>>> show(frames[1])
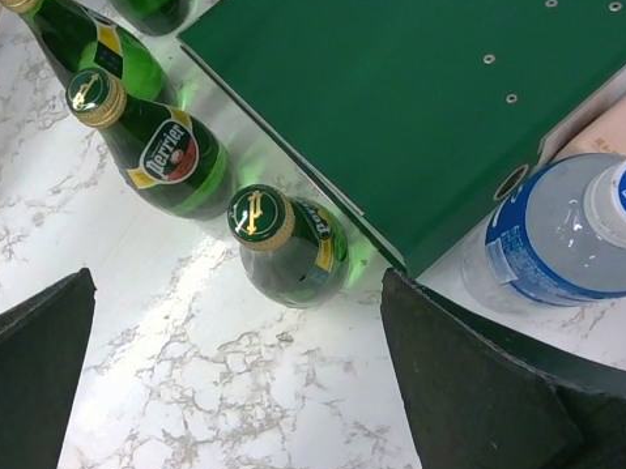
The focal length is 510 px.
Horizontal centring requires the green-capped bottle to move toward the right.
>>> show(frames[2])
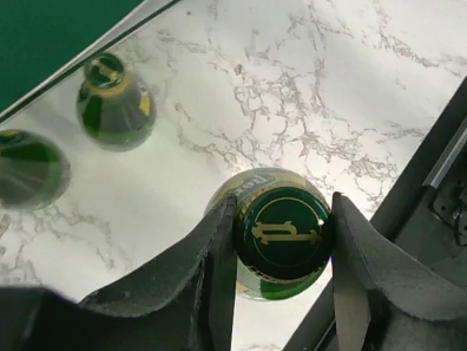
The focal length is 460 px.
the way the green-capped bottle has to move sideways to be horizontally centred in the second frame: right.
